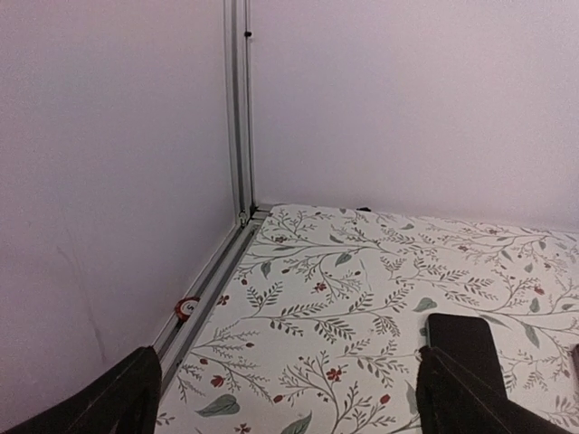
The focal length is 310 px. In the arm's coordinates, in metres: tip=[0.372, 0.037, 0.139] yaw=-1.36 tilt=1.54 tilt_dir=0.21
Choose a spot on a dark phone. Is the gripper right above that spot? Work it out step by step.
Dark phone: at (463, 336)
Spot straight below the gripper: below the image
Offset right in the image ≈ 0.168 m
Offset up in the image ≈ 0.105 m
Image right, in the arm's axes = (cos(yaw), sin(yaw)) = (cos(-1.36), sin(-1.36)) = (0.209, -0.978)
Image up, in the arm's axes = (-sin(yaw), cos(yaw)) = (0.978, 0.209)
Move = offset right · image right + offset up · image up = 0.168 · (0.209, -0.978) + 0.105 · (0.978, 0.209) = (0.138, -0.142) m
New position = tip + move = (0.372, 0.037) + (0.138, -0.142) = (0.510, -0.105) m
Length of the move = √(0.138² + (-0.142)²) = 0.198 m
Lined up (within 0.02 m)? 0.198 ≥ 0.02, so no
